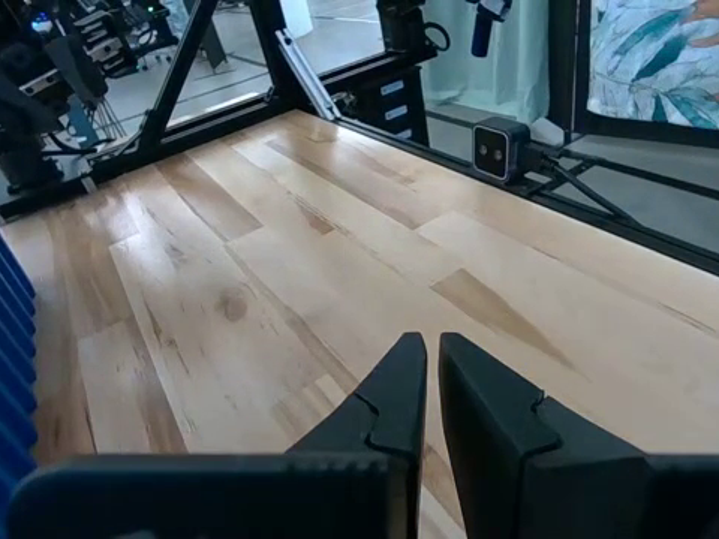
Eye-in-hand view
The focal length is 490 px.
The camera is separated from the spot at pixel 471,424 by 7.8 centimeters.
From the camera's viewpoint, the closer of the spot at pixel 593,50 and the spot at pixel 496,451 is the spot at pixel 496,451.
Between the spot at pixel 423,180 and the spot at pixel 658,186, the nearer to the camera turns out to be the spot at pixel 423,180.
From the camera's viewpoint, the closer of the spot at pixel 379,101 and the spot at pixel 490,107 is the spot at pixel 379,101.
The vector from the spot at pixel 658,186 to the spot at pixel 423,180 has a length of 184.8 centimeters.
